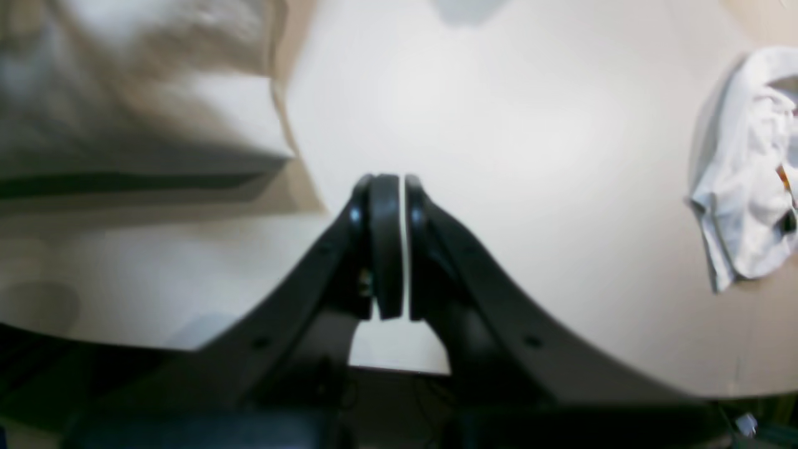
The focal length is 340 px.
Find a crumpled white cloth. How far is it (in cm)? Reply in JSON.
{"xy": [745, 175], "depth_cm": 36.2}
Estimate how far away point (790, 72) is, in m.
0.420
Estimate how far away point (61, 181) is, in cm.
16.6
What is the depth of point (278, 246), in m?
0.203
